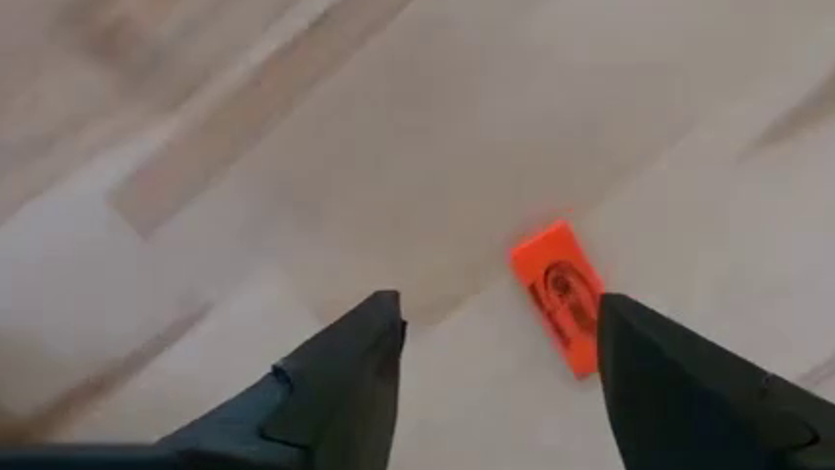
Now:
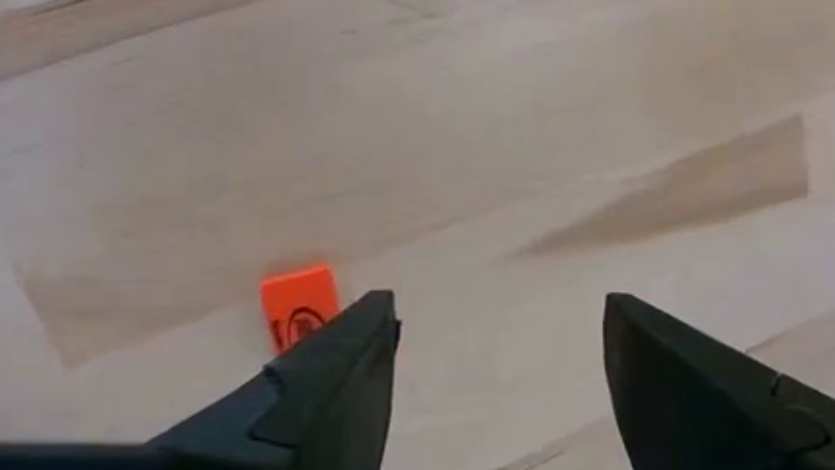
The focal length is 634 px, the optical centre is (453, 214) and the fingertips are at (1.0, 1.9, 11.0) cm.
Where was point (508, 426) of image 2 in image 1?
[803, 329]
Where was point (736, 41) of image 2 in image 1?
out of view
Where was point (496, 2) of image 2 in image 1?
out of view
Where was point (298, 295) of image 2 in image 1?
[545, 255]
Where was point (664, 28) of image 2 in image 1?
out of view
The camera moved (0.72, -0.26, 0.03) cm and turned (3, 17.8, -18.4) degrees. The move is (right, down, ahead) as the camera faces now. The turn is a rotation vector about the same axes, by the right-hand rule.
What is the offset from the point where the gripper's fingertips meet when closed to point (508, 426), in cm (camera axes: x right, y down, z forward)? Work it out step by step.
In image 1: (803, 329)
Lens distortion: small, but there's too little parallax to triangulate reliably
Depth by eye ≈ 20.3 cm
Right of the camera = (x - centre x) × depth / focal length = (508 - 453) × 20.3 / 634 = 1.8 cm
Down from the camera = (y - centre y) × depth / focal length = (426 - 214) × 20.3 / 634 = 6.8 cm
From the fingertips = (right, down, depth) - fingertips = (1.8, 6.8, 20.3) - (1.0, 1.9, 11.0) = (0.8, 4.9, 9.3) cm
Between the fingers? no
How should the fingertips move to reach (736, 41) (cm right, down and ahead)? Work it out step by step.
In image 1: out of view, so can't triangulate
Depth by eye ≈ 19.8 cm
Right of the camera = (x - centre x) × depth / focal length = (736 - 453) × 19.8 / 634 = 8.8 cm
Down from the camera = (y - centre y) × depth / focal length = (41 - 214) × 19.8 / 634 = -5.4 cm
From the fingertips = (right, down, depth) - fingertips = (8.8, -5.4, 19.8) - (1.0, 1.9, 11.0) = (7.8, -7.3, 8.8) cm
Between the fingers? no
